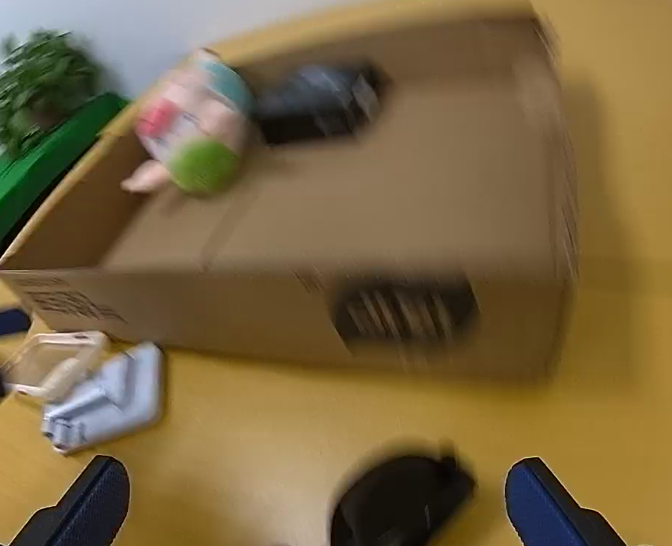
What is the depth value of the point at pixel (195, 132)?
0.393 m

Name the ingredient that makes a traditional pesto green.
Fresh basil

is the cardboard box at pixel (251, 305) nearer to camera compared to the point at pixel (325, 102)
yes

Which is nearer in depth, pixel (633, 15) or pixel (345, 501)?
pixel (345, 501)

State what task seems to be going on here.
The gripper seems to be moving items between the table and the cardboard box.

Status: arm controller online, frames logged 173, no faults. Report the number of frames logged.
173 frames

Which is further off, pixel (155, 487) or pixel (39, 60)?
pixel (39, 60)

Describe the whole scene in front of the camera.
An open, shallow cardboard box sits on a yellowish wooden surface, holding a colourful soft toy and a dark object. In front of it lie a pale grey item, a light-framed item and a black object, while a leafy green plant stands at the upper left. The picture is blurred, and the two dark blue gripper tips show at the bottom corners.

